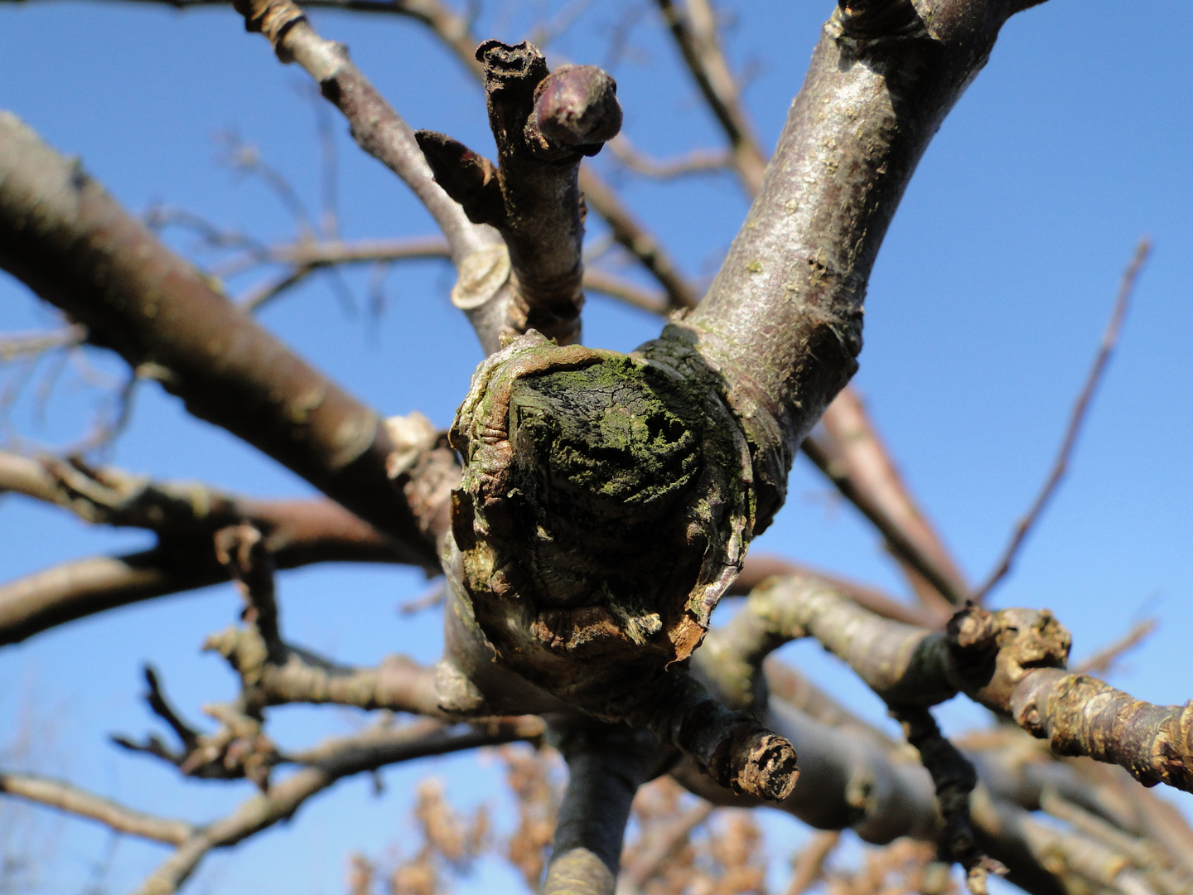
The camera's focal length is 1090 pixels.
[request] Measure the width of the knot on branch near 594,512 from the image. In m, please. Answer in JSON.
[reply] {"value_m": 0.048}
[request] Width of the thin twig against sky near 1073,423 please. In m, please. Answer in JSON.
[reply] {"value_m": 0.004}
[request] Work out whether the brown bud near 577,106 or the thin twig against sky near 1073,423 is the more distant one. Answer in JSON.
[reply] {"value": "thin twig against sky"}
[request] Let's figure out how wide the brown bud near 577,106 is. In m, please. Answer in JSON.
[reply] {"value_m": 0.010}
